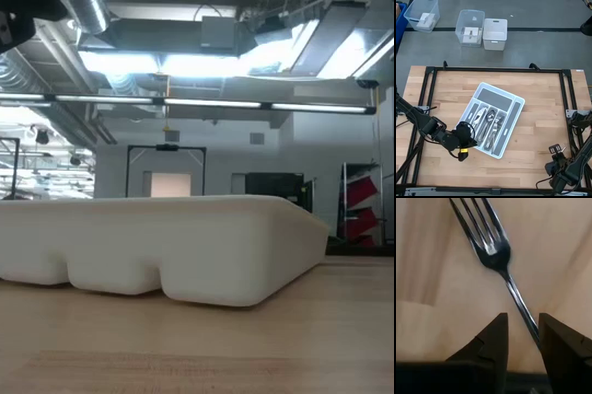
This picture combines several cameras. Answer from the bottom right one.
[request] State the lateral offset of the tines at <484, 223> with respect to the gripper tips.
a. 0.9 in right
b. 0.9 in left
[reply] b
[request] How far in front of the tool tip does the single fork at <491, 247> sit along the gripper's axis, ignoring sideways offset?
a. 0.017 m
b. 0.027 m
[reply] b
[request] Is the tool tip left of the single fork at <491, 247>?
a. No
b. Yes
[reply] a
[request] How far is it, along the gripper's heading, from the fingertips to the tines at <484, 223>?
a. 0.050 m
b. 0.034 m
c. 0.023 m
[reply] c
